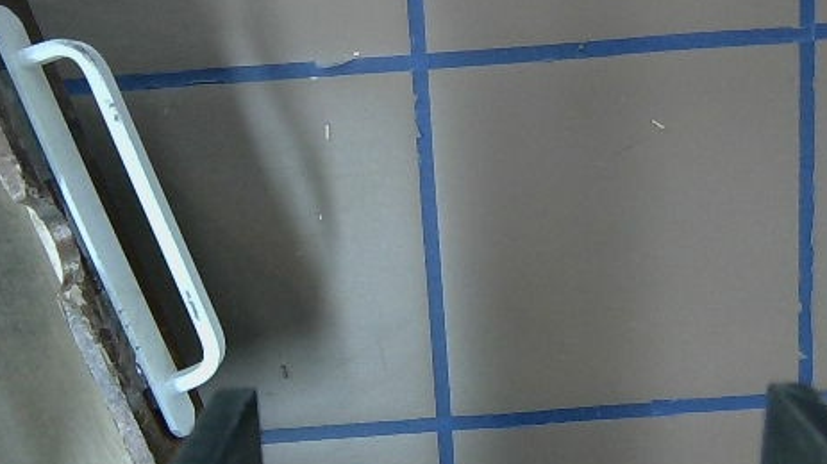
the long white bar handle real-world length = 16.2 cm
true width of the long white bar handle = 3.7 cm
